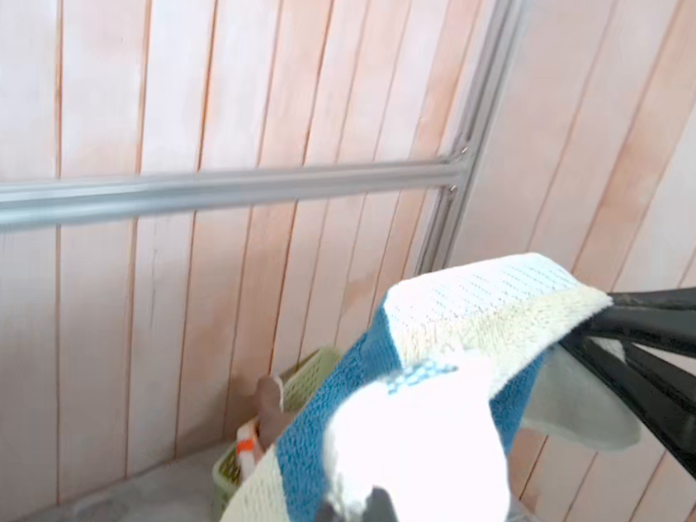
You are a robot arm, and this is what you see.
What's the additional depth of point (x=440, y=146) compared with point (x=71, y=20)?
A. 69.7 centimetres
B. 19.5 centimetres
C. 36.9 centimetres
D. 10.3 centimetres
C
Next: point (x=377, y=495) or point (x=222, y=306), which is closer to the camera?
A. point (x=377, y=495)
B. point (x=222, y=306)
A
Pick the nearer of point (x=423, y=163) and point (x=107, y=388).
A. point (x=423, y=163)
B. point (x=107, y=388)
B
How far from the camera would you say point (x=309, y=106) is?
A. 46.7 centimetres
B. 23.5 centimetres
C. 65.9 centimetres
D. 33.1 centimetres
C
